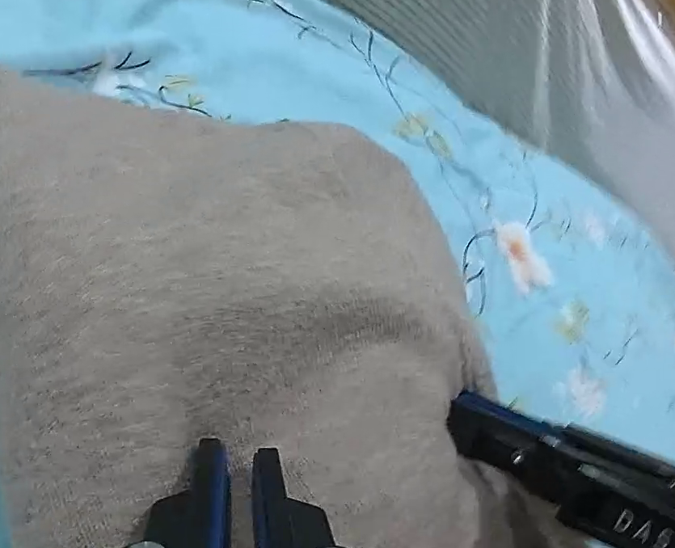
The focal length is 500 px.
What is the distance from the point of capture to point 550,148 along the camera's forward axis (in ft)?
2.167

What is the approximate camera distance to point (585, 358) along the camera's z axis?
407mm

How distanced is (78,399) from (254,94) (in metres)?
0.259

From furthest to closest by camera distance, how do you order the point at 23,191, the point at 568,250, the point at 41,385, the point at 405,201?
the point at 568,250 > the point at 405,201 > the point at 23,191 > the point at 41,385

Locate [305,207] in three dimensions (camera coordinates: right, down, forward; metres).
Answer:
(-0.010, -0.023, 0.169)

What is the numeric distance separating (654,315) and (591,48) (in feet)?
1.296

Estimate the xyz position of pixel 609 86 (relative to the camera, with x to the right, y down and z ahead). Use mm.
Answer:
(403, -276, 609)

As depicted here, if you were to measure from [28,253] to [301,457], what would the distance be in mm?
77

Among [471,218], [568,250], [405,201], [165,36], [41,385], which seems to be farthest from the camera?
[568,250]

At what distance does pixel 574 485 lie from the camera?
0.146 metres

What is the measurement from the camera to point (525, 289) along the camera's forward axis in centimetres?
40.5

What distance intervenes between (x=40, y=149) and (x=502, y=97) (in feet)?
1.936

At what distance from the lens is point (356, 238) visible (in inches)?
6.64

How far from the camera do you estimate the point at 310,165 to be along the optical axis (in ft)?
0.627

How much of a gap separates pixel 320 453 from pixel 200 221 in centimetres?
7.0

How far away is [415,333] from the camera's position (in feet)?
0.502

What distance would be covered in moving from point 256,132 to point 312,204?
2.07 inches

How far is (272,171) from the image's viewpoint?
0.175m

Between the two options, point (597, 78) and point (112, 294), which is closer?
point (112, 294)

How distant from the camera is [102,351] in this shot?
9.0 centimetres

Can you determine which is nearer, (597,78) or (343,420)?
(343,420)

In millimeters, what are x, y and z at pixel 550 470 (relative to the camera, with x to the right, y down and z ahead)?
(78, 65, 155)

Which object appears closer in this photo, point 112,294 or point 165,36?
point 112,294
